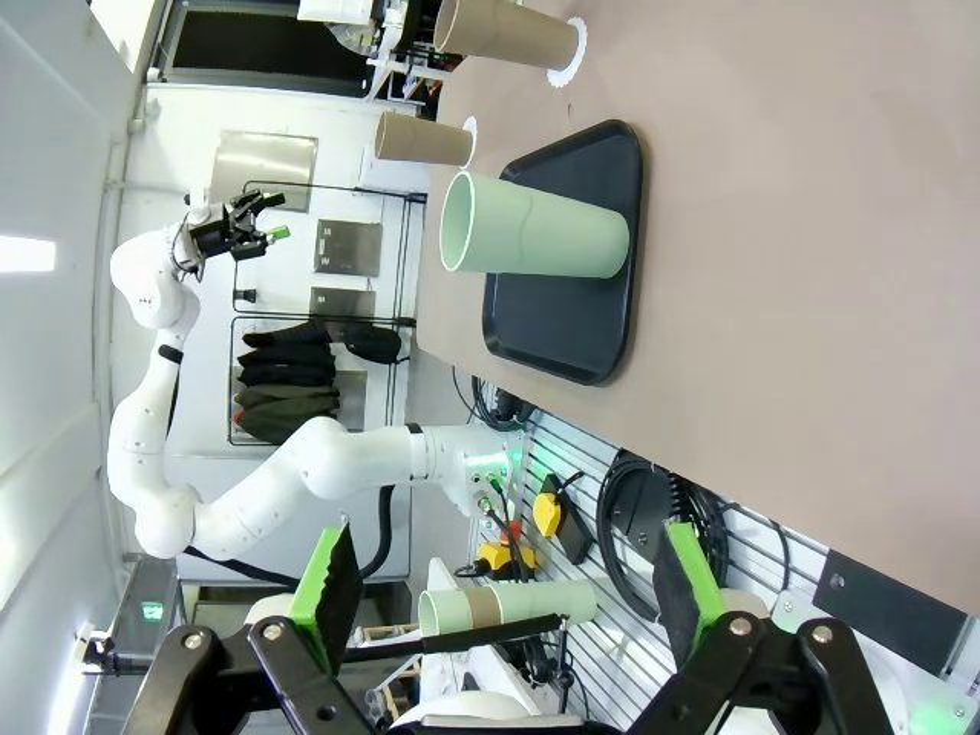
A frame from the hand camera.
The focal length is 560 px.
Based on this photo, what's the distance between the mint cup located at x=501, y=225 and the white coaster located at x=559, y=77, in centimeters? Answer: Estimated: 32.0cm.
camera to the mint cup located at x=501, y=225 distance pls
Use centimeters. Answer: It's roughly 43.4cm from the lens.
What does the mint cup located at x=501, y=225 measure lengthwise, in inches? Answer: 6.8in, roughly.
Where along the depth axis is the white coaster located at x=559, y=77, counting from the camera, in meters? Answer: About 0.615m from the camera.
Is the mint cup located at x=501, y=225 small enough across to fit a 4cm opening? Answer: No
